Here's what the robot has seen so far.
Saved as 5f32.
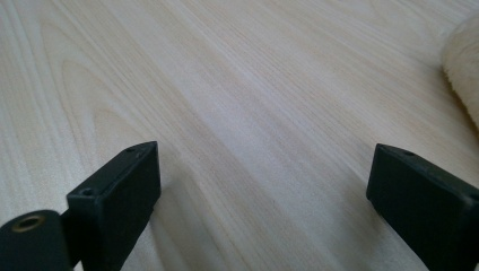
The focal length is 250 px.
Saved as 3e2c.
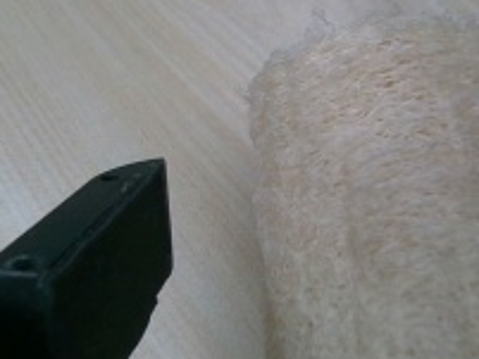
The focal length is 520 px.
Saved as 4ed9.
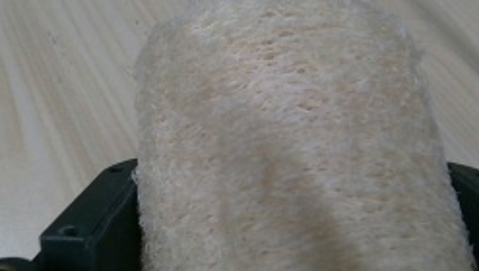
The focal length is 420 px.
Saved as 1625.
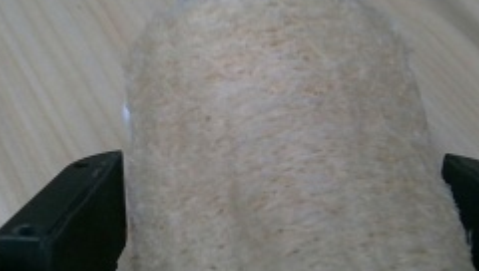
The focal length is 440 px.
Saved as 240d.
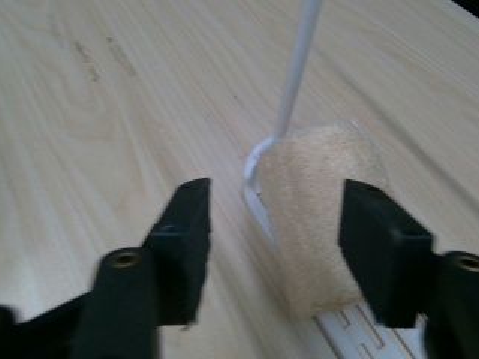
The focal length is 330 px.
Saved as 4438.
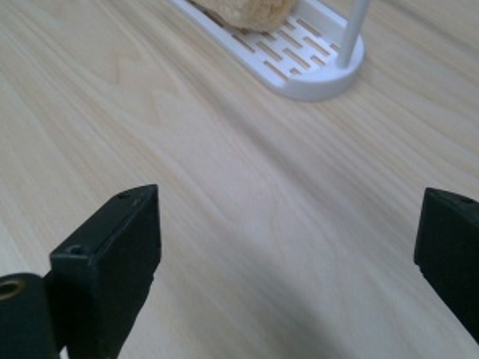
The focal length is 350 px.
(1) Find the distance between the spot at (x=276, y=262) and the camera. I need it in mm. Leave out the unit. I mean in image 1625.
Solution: 62
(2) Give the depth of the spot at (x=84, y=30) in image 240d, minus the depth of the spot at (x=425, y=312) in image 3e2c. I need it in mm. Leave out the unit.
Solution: 201
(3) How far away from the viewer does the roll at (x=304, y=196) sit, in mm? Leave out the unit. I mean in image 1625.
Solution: 65
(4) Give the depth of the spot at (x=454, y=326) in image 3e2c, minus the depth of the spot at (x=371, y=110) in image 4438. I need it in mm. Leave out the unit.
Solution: -135
